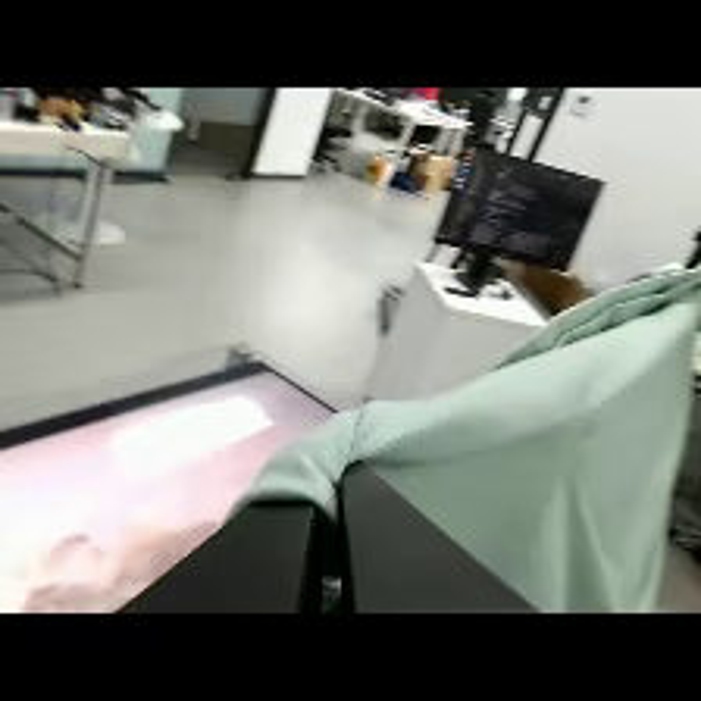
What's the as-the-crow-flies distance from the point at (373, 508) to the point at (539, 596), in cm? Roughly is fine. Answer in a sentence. The direct distance between the point at (373, 508) and the point at (539, 596) works out to 7 cm.
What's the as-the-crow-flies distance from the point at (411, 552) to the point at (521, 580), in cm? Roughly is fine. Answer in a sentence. The direct distance between the point at (411, 552) and the point at (521, 580) works out to 7 cm.
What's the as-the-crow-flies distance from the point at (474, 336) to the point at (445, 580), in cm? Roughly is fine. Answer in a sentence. The direct distance between the point at (474, 336) and the point at (445, 580) works out to 279 cm.
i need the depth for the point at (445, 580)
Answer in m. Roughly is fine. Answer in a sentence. The estimated depth of the point at (445, 580) from the camera is 0.11 m.
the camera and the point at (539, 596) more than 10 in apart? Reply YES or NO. NO.
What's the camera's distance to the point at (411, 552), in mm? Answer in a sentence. From the lens, the point at (411, 552) is about 122 mm away.
